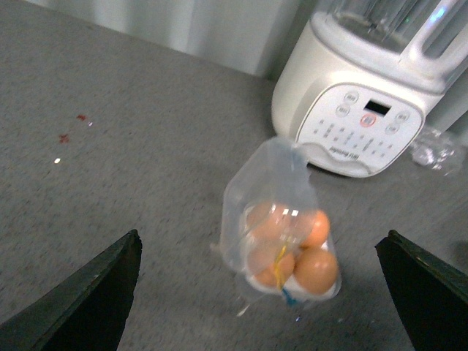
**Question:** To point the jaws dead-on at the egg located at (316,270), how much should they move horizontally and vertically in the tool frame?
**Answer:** Right by 6.3 cm, then down by 12.6 cm.

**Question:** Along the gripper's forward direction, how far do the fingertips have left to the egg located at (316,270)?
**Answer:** Roughly 10.3 cm.

